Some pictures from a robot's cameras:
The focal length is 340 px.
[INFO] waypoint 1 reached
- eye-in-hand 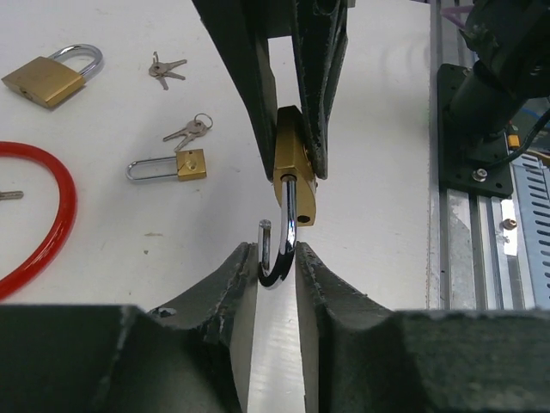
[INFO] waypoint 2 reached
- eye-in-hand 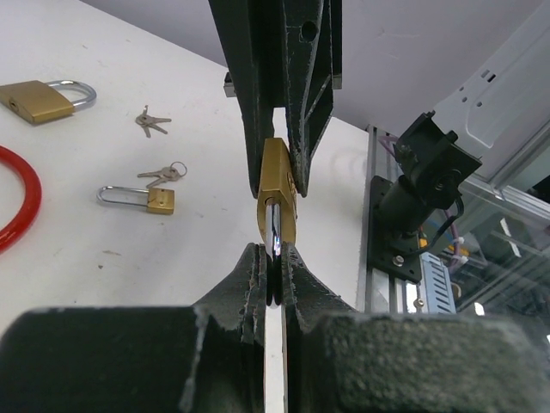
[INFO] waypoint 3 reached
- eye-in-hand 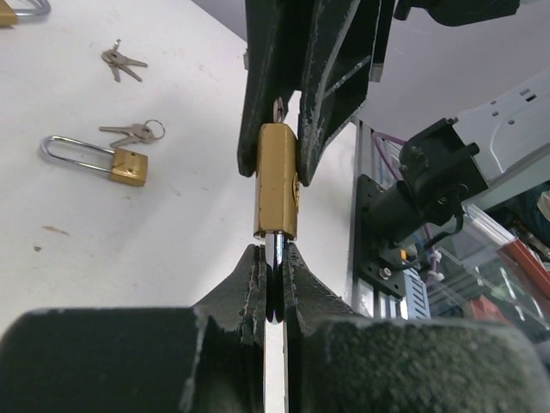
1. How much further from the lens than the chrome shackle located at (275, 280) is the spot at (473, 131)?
I'd say 219 millimeters.
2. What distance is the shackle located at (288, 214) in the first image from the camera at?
The shackle located at (288, 214) in the first image sits about 136 millimeters away.
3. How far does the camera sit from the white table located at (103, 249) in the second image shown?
The white table located at (103, 249) in the second image shown sits about 293 millimeters away.
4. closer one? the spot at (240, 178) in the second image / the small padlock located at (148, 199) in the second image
Closer: the small padlock located at (148, 199) in the second image
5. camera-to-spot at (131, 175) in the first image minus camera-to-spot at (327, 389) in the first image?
I'd say 253 millimeters.
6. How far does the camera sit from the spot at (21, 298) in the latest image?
182 millimeters or so.
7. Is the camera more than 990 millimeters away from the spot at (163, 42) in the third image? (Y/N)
N
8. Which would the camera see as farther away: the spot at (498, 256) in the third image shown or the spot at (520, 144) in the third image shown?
I'd go with the spot at (498, 256) in the third image shown.
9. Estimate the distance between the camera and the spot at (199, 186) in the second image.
Close to 394 millimeters.
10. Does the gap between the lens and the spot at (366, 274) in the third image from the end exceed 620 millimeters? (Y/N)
N
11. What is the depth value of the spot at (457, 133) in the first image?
Its depth is about 362 millimeters.
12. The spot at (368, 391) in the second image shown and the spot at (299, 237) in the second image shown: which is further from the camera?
The spot at (299, 237) in the second image shown.
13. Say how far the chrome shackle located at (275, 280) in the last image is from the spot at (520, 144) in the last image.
Around 321 millimeters, point to point.
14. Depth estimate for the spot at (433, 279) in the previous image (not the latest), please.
Depth: 421 millimeters.
